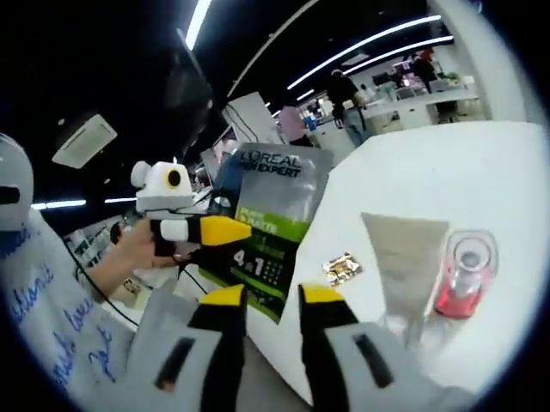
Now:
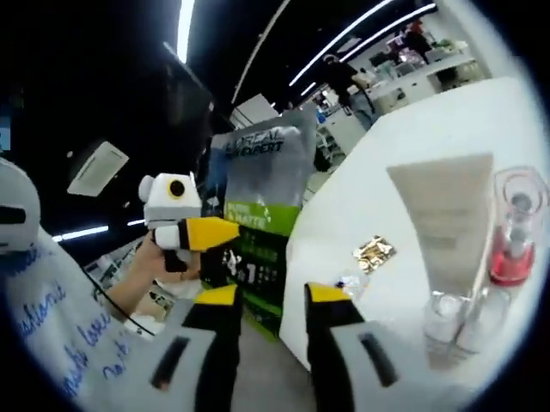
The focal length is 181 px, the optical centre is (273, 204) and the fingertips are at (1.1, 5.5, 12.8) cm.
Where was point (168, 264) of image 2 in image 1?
[158, 251]
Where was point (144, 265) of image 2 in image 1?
[131, 250]
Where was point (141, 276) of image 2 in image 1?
[125, 261]
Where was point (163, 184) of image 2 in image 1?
[161, 173]
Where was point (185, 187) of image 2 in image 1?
[181, 177]
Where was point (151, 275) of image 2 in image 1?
[136, 261]
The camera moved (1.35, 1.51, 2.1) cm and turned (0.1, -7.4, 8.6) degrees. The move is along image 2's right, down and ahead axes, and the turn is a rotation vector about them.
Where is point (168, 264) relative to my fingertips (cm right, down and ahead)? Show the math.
Match in image 1: (158, 251)
Lens distortion: too large to triangulate
Depth by eye ≈ 21.3 cm
Right of the camera ≈ -14.7 cm
Down from the camera ≈ 8.4 cm
Offset = (right, down, depth) - fingertips = (-14.7, 8.4, 21.3) - (1.1, 5.5, 12.8) = (-15.8, 2.9, 8.5) cm
If I closed now, would that point be between the fingertips? no
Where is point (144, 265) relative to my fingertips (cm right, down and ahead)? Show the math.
Match in image 1: (131, 250)
Lens distortion: too large to triangulate
Depth by eye ≈ 20.7 cm
Right of the camera ≈ -19.1 cm
Down from the camera ≈ 9.0 cm
Offset = (right, down, depth) - fingertips = (-19.1, 9.0, 20.7) - (1.1, 5.5, 12.8) = (-20.2, 3.5, 7.9) cm
If I closed now, would that point be between the fingertips? no
